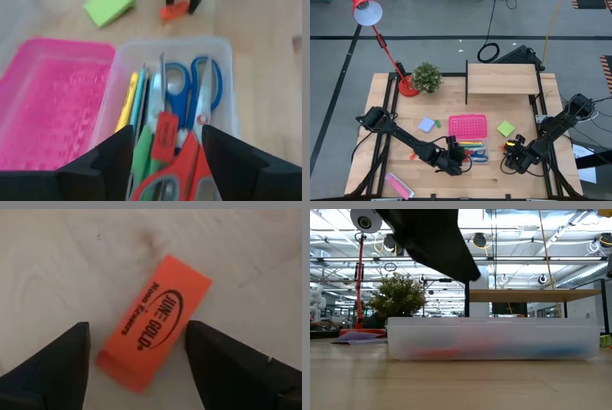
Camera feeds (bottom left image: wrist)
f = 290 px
From the gripper's perspective, how far above or below its aim is the orange eraser at pixel (153,322)? Report lengths in cm. Answer in a sentence.
Answer:
Offset is 0.7 cm up.
Give me the side offset to the orange eraser at pixel (153,322), measured from the fingertips. Report lengths in cm. Tell me briefly.
Answer:
Probably 0.5 cm right.
Estimate depth: the orange eraser at pixel (153,322). Report lengths in cm. Tell me briefly.
Answer:
About 10.3 cm.
